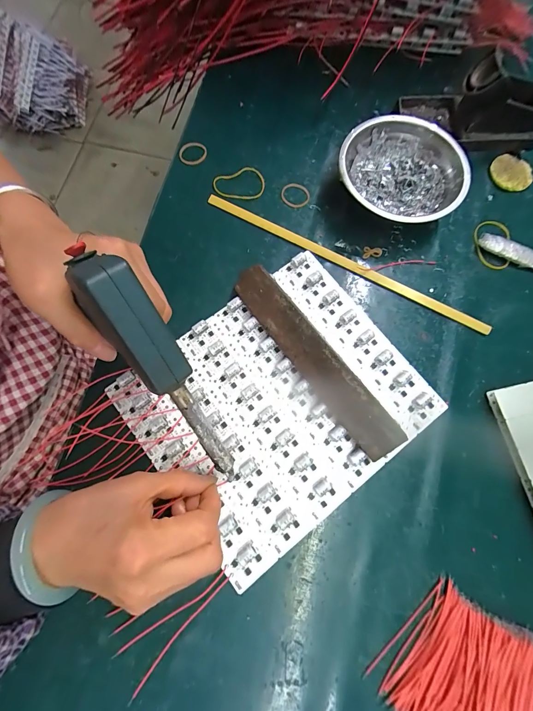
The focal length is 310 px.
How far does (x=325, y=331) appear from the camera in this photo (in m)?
0.300

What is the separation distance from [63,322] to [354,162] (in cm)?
32.2

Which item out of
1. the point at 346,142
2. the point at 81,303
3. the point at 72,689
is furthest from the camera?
the point at 346,142

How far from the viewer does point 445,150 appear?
1.063ft

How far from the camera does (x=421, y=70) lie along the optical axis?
360mm

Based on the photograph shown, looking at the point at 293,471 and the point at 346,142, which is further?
the point at 346,142

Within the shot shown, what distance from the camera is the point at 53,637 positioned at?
0.758 feet

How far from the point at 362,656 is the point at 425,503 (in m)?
0.125

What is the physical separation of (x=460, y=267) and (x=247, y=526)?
32.8cm

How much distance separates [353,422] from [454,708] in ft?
0.695

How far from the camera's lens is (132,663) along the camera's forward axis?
227 mm

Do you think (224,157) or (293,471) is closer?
(293,471)

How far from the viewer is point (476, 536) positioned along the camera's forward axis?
0.848ft

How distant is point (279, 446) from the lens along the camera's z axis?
269mm

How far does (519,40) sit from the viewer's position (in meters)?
0.386

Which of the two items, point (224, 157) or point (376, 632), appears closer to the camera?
point (376, 632)

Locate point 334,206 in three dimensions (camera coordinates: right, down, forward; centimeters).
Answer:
(7.4, -16.2, 33.3)

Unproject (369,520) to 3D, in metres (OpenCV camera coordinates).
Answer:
(0.087, 0.140, 0.260)

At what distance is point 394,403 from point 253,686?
246mm

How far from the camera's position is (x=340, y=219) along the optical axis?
0.332m

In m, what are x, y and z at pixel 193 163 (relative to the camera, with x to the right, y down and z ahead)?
(-0.084, -0.221, 0.353)

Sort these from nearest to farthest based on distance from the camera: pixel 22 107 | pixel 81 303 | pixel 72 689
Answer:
pixel 81 303, pixel 72 689, pixel 22 107

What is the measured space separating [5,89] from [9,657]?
5.591 feet
